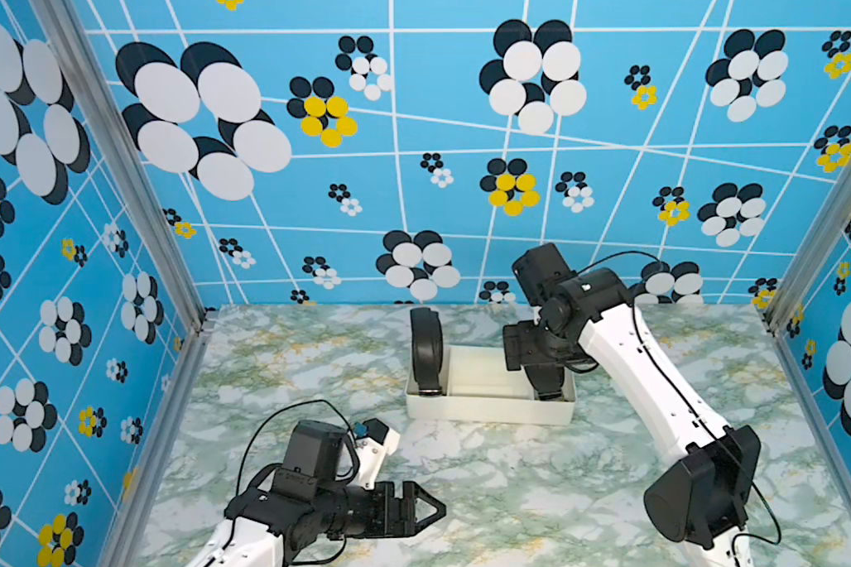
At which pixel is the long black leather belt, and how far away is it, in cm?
(428, 334), 97.0 cm
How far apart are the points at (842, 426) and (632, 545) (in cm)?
46.4
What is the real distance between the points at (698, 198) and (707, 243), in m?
0.104
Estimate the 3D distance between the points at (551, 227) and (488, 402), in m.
0.348
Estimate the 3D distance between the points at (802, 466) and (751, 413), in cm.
11.9
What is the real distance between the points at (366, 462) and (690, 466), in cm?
38.6
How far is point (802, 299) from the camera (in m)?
1.186
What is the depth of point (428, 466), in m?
1.014
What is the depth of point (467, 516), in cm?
95.6
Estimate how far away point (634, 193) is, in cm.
106.2
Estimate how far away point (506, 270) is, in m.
1.196
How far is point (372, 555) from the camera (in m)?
0.918
